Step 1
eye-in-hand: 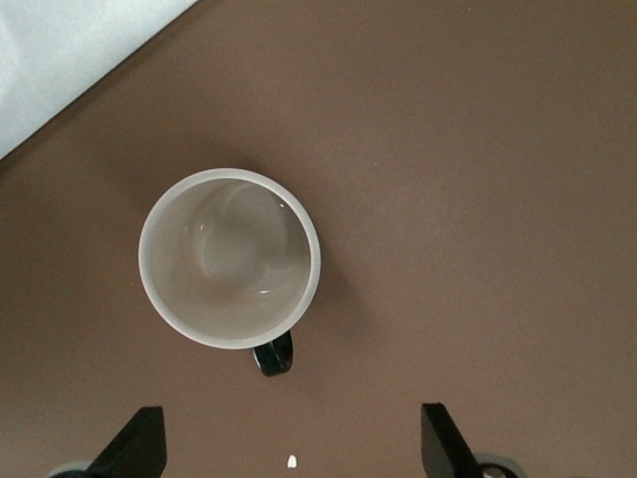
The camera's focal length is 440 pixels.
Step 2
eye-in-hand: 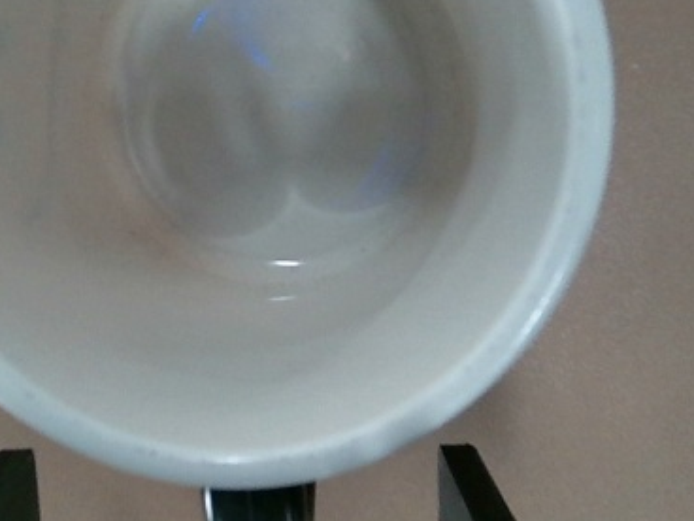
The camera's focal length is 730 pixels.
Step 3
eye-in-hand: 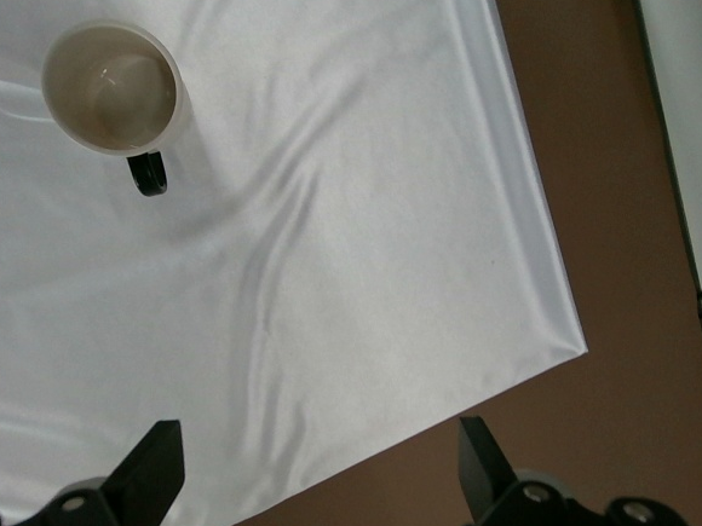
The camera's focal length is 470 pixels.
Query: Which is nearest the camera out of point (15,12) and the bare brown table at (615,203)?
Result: point (15,12)
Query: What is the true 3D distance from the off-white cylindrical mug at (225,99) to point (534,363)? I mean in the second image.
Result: 10.0 centimetres
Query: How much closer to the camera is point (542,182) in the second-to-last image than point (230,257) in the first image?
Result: 21.9 centimetres
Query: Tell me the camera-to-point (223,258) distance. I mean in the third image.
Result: 44.7 centimetres
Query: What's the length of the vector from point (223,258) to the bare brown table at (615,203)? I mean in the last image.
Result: 44.3 centimetres
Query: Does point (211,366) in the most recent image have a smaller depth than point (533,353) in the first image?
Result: no
